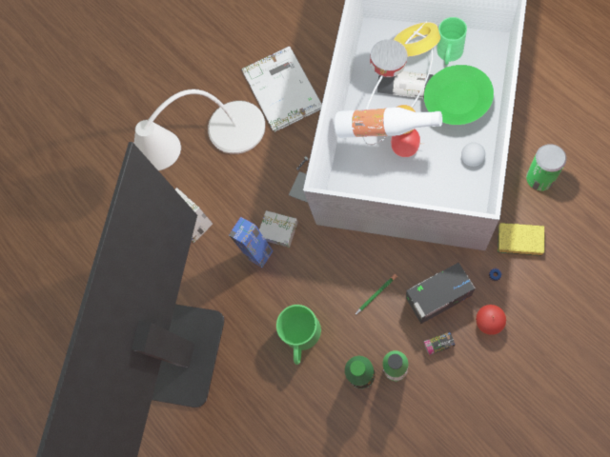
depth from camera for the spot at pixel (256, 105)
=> roughly 1.66 metres
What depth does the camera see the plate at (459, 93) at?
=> roughly 1.53 metres
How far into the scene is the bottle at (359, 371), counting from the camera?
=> roughly 1.28 metres
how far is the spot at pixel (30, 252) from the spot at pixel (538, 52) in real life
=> roughly 1.36 metres
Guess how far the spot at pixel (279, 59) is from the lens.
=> roughly 1.69 metres
